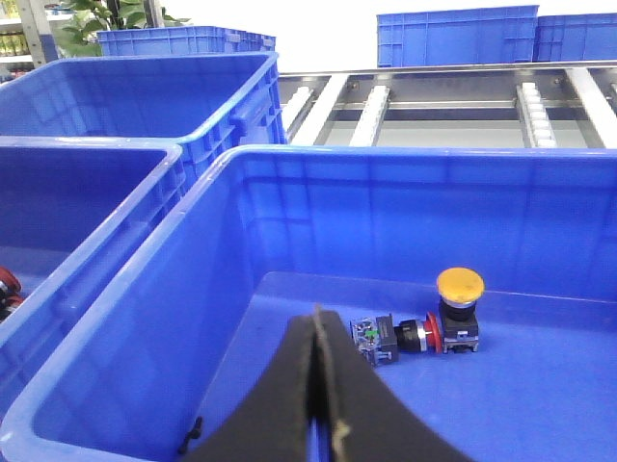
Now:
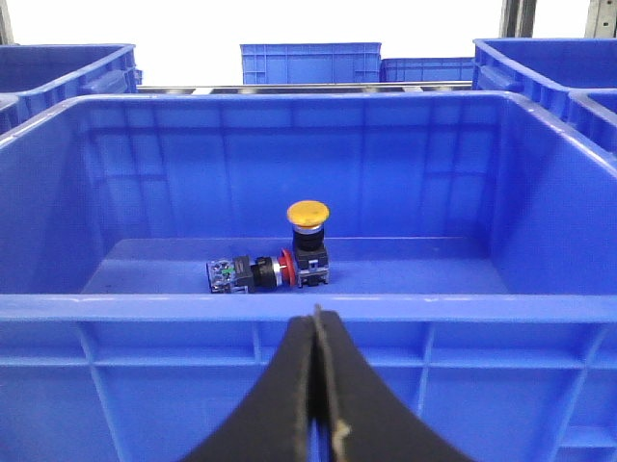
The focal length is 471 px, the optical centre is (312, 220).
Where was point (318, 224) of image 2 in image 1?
[471, 300]
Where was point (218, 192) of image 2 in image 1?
[361, 238]
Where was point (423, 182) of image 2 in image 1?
[599, 245]
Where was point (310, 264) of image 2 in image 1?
[459, 334]
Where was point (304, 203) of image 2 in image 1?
[455, 271]
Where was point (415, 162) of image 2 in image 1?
[592, 224]
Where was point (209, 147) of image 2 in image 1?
[356, 198]
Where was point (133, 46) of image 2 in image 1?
[276, 55]
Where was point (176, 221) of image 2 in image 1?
[319, 260]
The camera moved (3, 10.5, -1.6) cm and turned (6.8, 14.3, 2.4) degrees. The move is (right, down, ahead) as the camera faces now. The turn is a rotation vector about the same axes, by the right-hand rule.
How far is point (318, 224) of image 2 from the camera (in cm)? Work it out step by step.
Match in image 1: (471, 300)
Lens distortion: small
With the camera's turn undone = (471, 300) rotated by (-6.8, -14.3, -2.4) degrees = (354, 349)
Parallax in y = 349 - 224 = 125 px
Pixels from centre = 349 - 220 = 129 px
Depth = (focal length * move down - pixels from centre * move ahead) / parallax = (471 * 10.5 - 129 * (-1.6)) / 125 = (4945.5 - (-206.4)) / 125 = 5151.9 / 125 = 41.2 cm
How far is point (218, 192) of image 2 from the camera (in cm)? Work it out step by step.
Match in image 1: (361, 238)
Lens distortion: small
With the camera's turn undone = (361, 238) rotated by (-6.8, -14.3, -2.4) degrees = (244, 295)
Parallax in y = 295 - 192 = 103 px
Pixels from centre = 295 - 220 = 75 px
Depth = (focal length * move down - pixels from centre * move ahead) / parallax = (471 * 10.5 - 75 * (-1.6)) / 103 = (4945.5 - (-120)) / 103 = 5065.5 / 103 = 49.2 cm
